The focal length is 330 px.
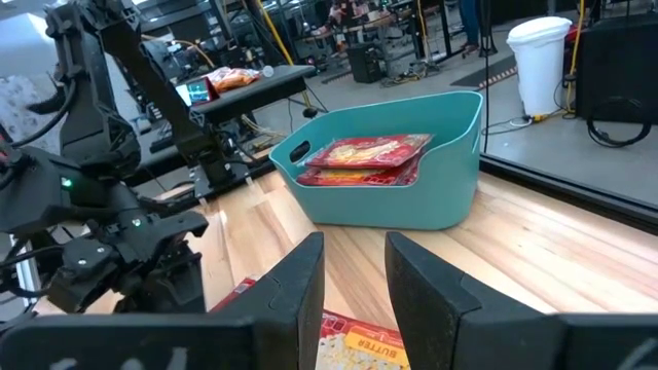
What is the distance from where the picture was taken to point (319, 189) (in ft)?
1.455

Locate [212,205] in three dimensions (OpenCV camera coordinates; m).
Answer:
(-0.228, 0.037, 0.667)

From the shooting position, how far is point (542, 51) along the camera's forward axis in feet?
6.991

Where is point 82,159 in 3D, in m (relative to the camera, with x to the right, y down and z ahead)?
(-0.257, -0.029, 0.348)

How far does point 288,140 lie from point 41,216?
32.1 centimetres

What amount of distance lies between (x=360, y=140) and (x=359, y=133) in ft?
0.205

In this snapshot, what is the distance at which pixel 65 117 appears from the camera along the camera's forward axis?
40.9 cm

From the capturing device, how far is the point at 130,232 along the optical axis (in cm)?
34.1

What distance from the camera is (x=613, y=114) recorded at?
1.963 meters

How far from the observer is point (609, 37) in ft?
6.035

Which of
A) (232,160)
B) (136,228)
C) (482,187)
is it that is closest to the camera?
(136,228)

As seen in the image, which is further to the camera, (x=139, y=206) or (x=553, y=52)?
(x=553, y=52)

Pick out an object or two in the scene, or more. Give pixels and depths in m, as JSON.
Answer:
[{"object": "teal basket", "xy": [411, 200], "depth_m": 0.385}]

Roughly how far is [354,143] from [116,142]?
0.315m

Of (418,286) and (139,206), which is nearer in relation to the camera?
(418,286)

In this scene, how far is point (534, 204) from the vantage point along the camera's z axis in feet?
1.267

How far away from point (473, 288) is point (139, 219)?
36.5cm

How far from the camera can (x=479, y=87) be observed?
10.119 ft
